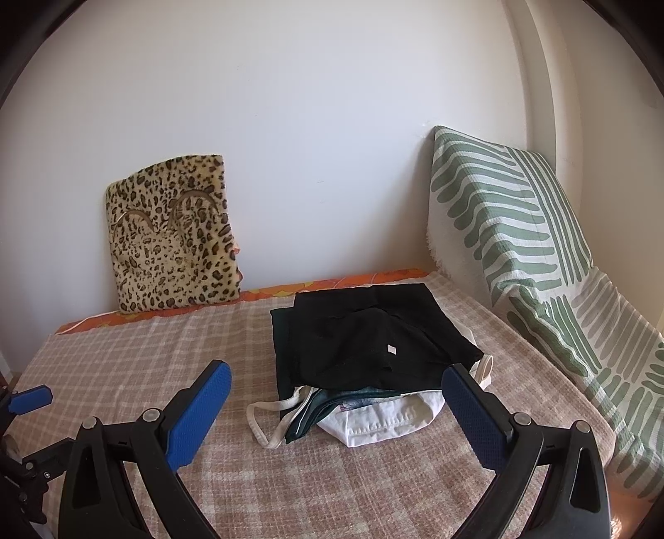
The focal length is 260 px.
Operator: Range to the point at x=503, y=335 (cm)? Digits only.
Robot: 38.6
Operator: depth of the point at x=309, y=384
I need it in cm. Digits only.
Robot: 22.7
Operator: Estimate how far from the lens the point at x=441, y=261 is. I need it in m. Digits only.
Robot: 0.633
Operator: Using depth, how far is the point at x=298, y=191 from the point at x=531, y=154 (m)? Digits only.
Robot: 0.887
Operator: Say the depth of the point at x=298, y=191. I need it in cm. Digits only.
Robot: 61.4
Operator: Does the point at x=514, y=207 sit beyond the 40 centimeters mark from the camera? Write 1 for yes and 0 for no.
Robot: 1
